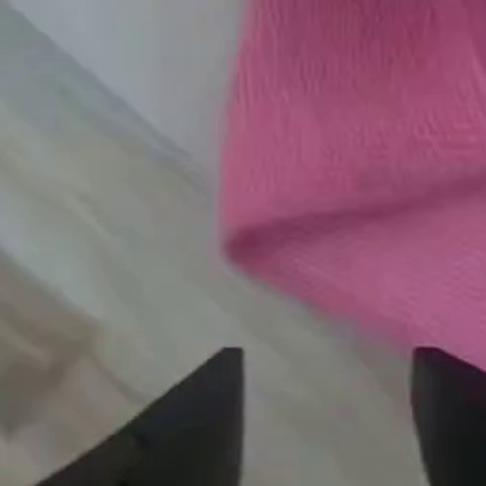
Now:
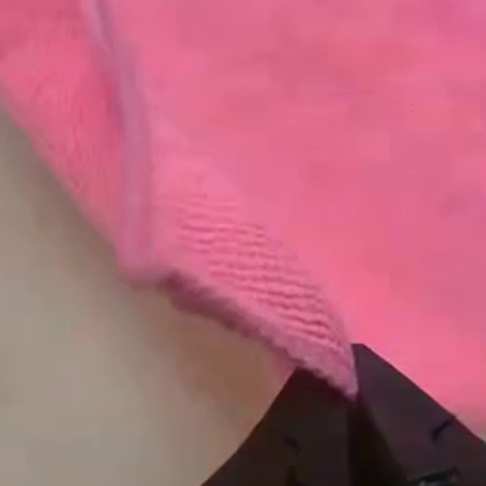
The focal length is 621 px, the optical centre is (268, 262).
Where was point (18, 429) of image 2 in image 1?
out of view
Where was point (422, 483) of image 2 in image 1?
on the gripper
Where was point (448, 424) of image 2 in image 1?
on the gripper
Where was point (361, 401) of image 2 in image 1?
on the gripper
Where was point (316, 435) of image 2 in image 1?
on the gripper
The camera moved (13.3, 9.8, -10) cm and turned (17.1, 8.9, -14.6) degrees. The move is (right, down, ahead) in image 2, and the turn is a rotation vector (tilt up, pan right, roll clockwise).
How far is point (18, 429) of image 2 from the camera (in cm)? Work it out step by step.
Same point in image 1: out of view, so can't triangulate
Estimated depth ≈ 19.6 cm
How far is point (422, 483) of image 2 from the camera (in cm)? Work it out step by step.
Same point in image 1: it moves with the camera, so can't triangulate
Estimated depth ≈ 6.2 cm
